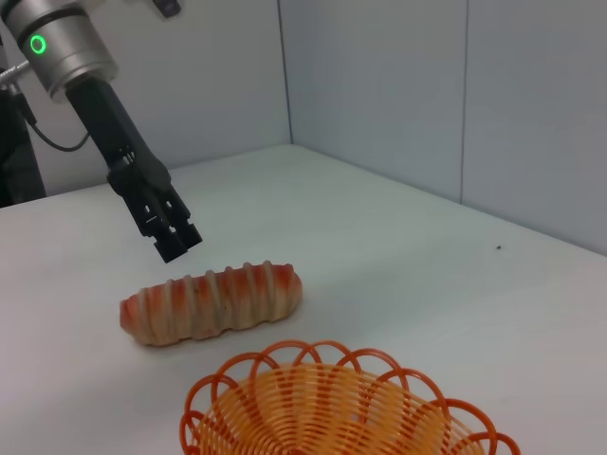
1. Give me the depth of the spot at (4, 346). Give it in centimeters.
47.4 cm.
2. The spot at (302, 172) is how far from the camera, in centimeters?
85.2 cm.
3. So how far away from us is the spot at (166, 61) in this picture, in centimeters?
88.0 cm.
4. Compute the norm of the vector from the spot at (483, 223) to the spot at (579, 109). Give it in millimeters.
153 mm.
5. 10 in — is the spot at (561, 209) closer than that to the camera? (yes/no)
No.
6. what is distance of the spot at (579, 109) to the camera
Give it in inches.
20.5 in.
